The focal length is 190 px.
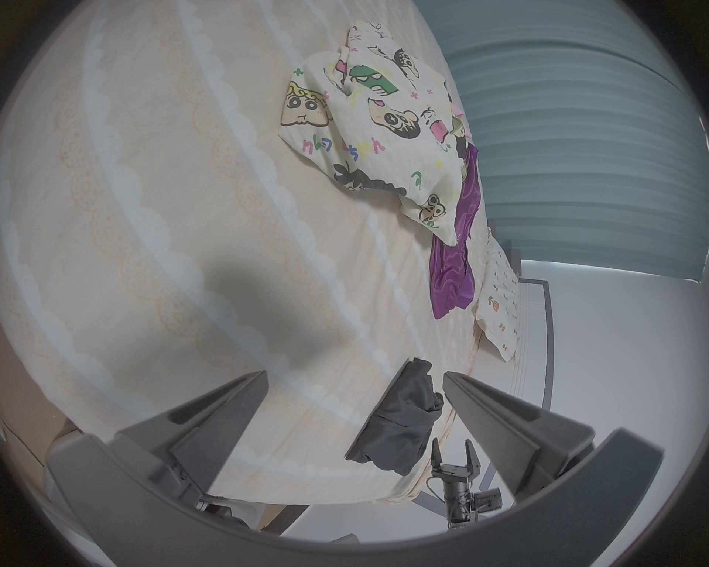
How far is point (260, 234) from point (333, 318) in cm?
9.1

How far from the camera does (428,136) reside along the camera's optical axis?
0.13 metres

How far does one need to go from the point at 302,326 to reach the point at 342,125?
0.15 meters

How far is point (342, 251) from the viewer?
0.17 metres

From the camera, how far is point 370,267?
0.20 m

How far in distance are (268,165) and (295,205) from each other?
1.34 inches

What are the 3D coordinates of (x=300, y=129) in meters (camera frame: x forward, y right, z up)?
(0.108, -0.037, 0.107)

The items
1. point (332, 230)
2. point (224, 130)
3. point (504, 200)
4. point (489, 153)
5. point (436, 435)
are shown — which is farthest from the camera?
point (504, 200)

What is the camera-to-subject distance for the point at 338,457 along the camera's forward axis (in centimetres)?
18.4

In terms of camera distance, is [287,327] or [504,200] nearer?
[287,327]

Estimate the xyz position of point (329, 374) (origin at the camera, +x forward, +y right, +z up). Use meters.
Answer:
(0.166, -0.023, -0.083)

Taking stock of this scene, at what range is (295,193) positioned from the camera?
12.7 cm

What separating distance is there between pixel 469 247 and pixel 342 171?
0.60 meters

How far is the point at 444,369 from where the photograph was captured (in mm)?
479

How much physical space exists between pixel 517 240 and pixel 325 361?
1.83 meters

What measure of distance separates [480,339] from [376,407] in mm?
983

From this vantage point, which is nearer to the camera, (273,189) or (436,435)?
(273,189)

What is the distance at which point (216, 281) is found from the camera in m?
0.10

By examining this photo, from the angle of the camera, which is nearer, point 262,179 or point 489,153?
point 262,179

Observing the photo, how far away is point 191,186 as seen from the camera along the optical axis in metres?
0.08

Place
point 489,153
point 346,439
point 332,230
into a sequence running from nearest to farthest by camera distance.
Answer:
point 332,230 → point 346,439 → point 489,153

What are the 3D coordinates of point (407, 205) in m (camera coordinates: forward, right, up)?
(0.204, 0.061, 0.089)

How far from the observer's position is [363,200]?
0.18 metres
